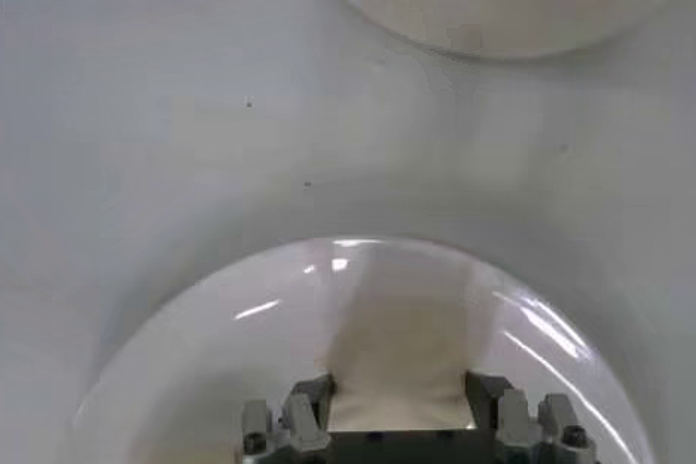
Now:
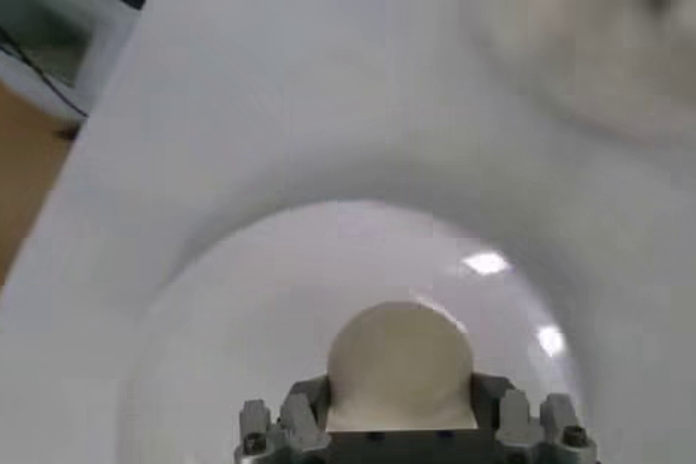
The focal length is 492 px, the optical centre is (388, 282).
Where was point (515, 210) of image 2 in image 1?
[463, 198]
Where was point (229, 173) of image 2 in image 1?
[115, 272]
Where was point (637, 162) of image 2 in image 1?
[590, 91]
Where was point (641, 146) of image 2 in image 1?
[588, 71]
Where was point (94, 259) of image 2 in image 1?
out of view
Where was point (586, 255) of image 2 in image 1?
[570, 220]
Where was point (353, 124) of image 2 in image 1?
[238, 167]
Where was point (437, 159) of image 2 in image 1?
[350, 172]
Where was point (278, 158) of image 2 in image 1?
[165, 236]
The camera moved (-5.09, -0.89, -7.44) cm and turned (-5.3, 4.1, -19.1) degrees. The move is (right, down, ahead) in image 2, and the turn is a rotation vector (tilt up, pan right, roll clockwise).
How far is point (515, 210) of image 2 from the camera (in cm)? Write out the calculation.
In image 1: (463, 198)
Lens distortion: small
Without the rotation = (463, 198) rotated by (5.3, -4.1, 19.1) degrees = (460, 176)
Disparity in x = 460 − 515 = -55 px
Pixels from centre = 460 − 388 = 72 px
Depth = (focal length × move right − pixels from centre × move ahead) / disparity = (492 × (-5.09) − 72 × (-7.44)) / (-55) = (-2504.28 − (-535.68)) / (-55) = -1968.6 / (-55) = 35.8 cm
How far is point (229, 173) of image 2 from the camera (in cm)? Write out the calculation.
In image 1: (115, 272)
Lens distortion: small
Without the rotation = (115, 272) rotated by (5.3, -4.1, 19.1) degrees = (90, 125)
Disparity in x = 90 − 229 = -139 px
Pixels from centre = 90 − 388 = -298 px
Depth = (focal length × move right − pixels from centre × move ahead) / disparity = (492 × (-5.09) − (-298) × (-7.44)) / (-139) = (-2504.28 − 2217.12) / (-139) = -4721.4 / (-139) = 34.0 cm
